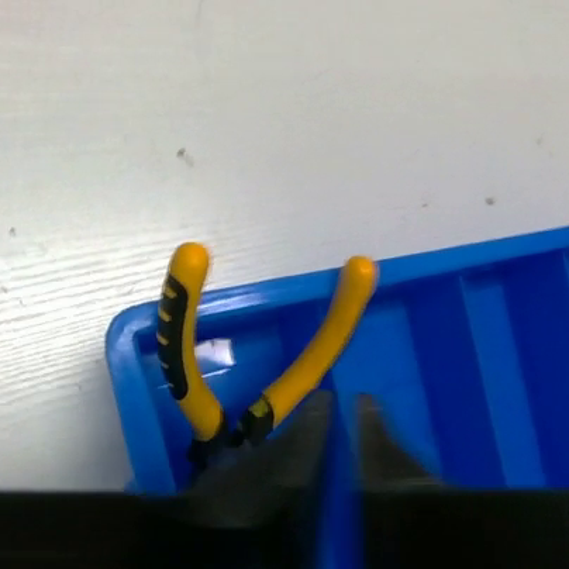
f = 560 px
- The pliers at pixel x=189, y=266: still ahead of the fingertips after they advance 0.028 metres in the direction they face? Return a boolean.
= true
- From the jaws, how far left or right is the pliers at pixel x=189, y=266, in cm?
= left 4.8
